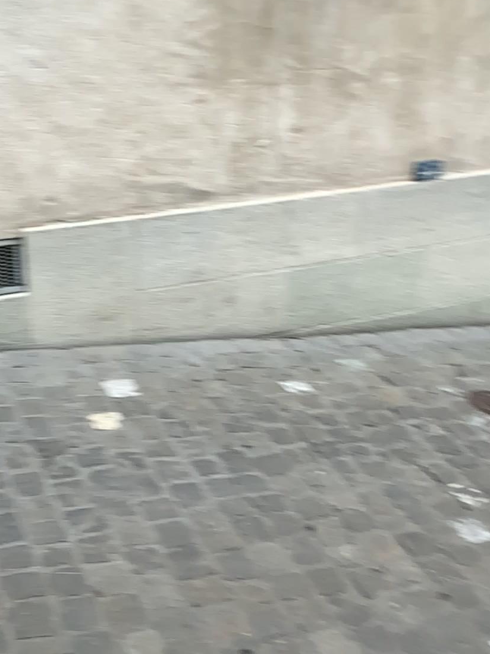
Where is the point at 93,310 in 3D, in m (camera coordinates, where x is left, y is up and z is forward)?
(0.52, 0.06, 3.24)

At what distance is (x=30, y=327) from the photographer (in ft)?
10.4

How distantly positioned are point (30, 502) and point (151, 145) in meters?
1.25

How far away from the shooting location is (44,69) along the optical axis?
9.26 feet

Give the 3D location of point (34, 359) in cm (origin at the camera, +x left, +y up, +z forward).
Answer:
(70, -11, 312)

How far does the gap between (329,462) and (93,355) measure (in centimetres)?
91

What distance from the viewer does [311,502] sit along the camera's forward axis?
266 centimetres

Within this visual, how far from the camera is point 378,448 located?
2987mm

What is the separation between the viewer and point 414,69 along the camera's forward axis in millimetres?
3302

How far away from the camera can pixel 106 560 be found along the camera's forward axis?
230 cm

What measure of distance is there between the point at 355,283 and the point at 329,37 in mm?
935

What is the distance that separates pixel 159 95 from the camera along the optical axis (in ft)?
9.87

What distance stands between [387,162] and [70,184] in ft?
3.74

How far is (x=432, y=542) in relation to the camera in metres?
2.59

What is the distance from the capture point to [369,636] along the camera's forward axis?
2228 mm

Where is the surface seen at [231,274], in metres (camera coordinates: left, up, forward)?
(0.05, 0.19, 3.41)
